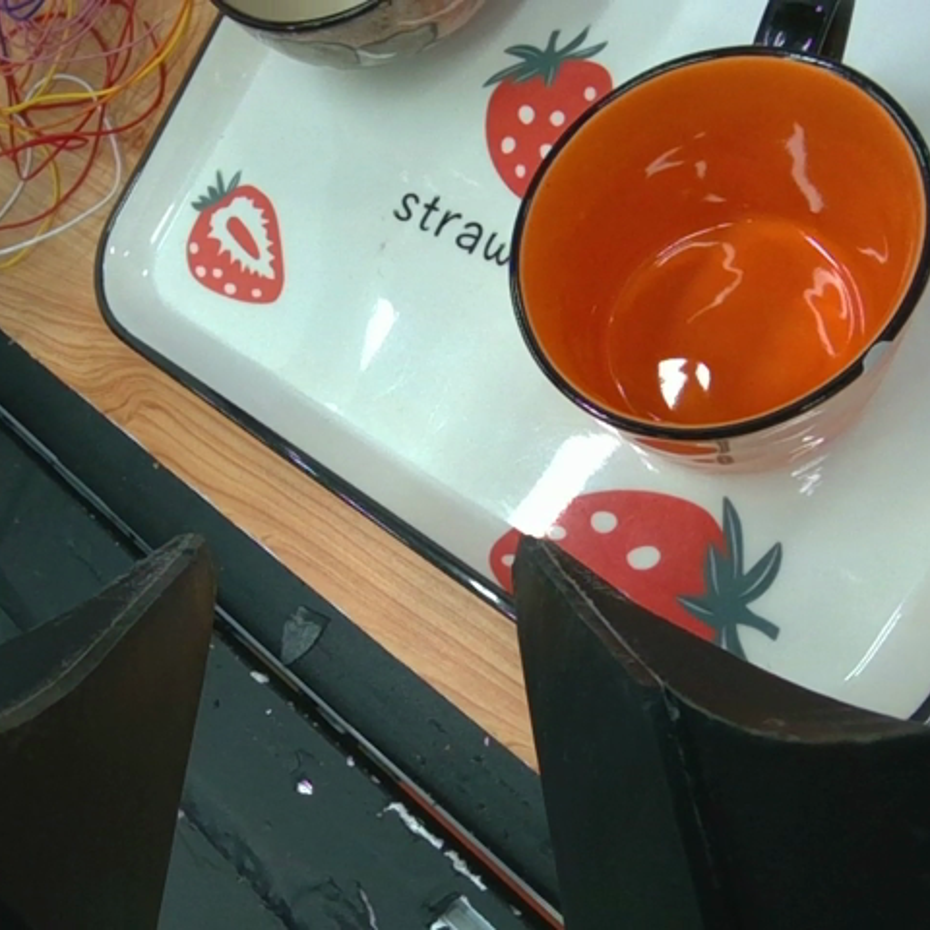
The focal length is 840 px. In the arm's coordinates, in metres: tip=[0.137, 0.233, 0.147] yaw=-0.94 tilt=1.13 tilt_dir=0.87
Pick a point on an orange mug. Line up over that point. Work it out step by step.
Orange mug: pixel (731, 212)
Where the gripper would land: (559, 584)
Offset right in the image ~ 0.062 m
Offset up in the image ~ 0.108 m
Image right, in the arm's axes = (cos(yaw), sin(yaw)) = (cos(-0.94), sin(-0.94)) = (0.590, -0.808)
Image up, in the arm's axes = (-sin(yaw), cos(yaw)) = (0.808, 0.590)
Move = offset right * image right + offset up * image up = 0.062 * (0.590, -0.808) + 0.108 * (0.808, 0.590) = (0.124, 0.014) m
New position = tip + move = (0.137, 0.233) + (0.124, 0.014) = (0.261, 0.247) m
Length of the move = sqrt(0.124**2 + 0.014**2) = 0.125 m
Lined up before moving (within 0.02 m)? 0.125 >= 0.02, so no
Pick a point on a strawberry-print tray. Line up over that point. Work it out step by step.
Strawberry-print tray: pixel (307, 237)
Where the gripper would land: (559, 584)
Offset right in the image ~ -0.095 m
Offset up in the image ~ 0.141 m
Image right, in the arm's axes = (cos(yaw), sin(yaw)) = (cos(-0.94), sin(-0.94)) = (0.590, -0.808)
Image up, in the arm's axes = (-sin(yaw), cos(yaw)) = (0.808, 0.590)
Move = offset right * image right + offset up * image up = -0.095 * (0.590, -0.808) + 0.141 * (0.808, 0.590) = (0.058, 0.160) m
New position = tip + move = (0.137, 0.233) + (0.058, 0.160) = (0.195, 0.393) m
Length of the move = sqrt(0.058**2 + 0.160**2) = 0.170 m
Lined up before moving (within 0.02 m)? 0.170 >= 0.02, so no
